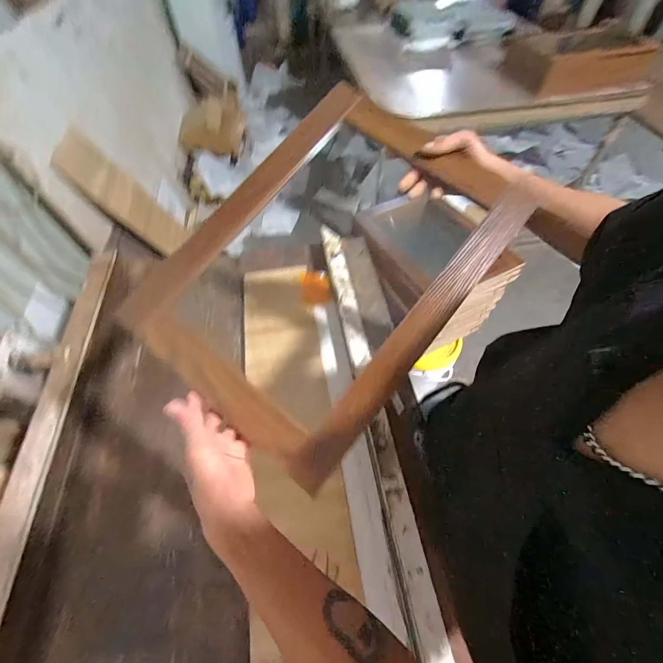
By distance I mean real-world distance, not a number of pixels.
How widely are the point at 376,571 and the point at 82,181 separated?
1519 mm

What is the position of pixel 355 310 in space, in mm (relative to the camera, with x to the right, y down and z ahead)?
(63, -57, 852)

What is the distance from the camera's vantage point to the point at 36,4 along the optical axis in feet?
3.978

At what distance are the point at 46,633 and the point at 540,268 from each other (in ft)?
5.642

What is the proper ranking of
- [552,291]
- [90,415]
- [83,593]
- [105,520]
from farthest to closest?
[552,291]
[90,415]
[105,520]
[83,593]

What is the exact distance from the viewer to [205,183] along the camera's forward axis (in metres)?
2.214

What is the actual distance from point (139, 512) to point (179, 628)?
0.219 metres

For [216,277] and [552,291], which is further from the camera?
[552,291]

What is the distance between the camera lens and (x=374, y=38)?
2043 mm

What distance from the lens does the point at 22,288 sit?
1024 mm

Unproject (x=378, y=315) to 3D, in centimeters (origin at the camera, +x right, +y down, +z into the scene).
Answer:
(12.9, -4.4, 88.0)

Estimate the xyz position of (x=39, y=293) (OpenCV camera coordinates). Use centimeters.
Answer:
(-96.6, -12.7, 107.0)

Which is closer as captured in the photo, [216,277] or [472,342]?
[216,277]

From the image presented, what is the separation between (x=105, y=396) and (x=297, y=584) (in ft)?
2.113

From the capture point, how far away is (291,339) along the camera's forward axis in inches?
32.13

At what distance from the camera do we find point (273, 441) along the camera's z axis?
0.378m

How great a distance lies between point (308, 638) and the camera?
27.0 cm

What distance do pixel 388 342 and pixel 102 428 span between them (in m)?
0.670

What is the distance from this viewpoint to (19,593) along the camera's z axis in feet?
1.659

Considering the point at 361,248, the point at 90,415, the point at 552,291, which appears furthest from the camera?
the point at 552,291

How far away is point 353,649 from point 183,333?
14.45 inches

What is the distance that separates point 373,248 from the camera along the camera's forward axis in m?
1.048

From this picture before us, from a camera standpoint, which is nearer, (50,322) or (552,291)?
(50,322)
